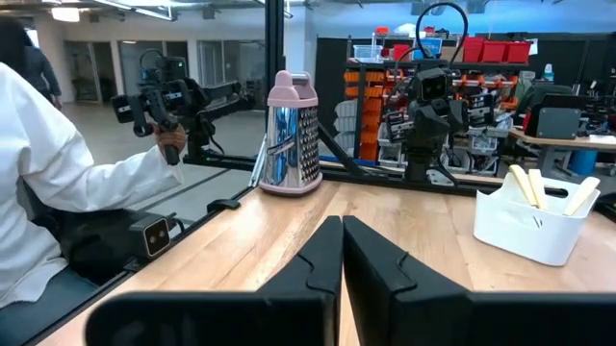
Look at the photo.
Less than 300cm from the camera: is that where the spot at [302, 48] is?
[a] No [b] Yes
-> [a] No
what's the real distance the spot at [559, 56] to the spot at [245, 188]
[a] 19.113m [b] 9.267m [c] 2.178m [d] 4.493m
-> [d] 4.493m
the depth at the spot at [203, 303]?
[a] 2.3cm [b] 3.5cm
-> [b] 3.5cm
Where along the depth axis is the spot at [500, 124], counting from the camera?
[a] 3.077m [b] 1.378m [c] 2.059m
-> [c] 2.059m
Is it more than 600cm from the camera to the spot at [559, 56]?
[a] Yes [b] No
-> [b] No
